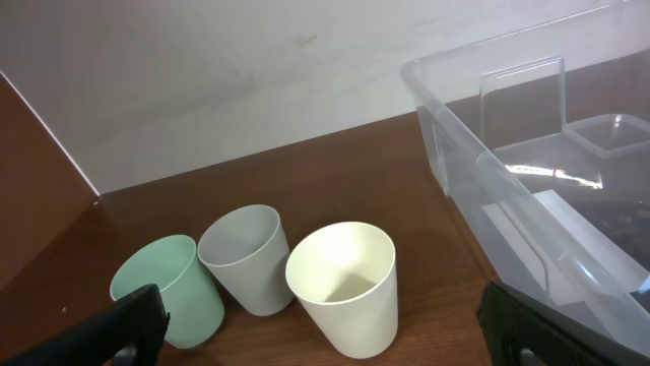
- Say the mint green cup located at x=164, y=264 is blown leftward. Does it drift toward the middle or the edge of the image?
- the edge
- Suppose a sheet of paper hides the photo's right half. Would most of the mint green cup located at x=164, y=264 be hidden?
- no
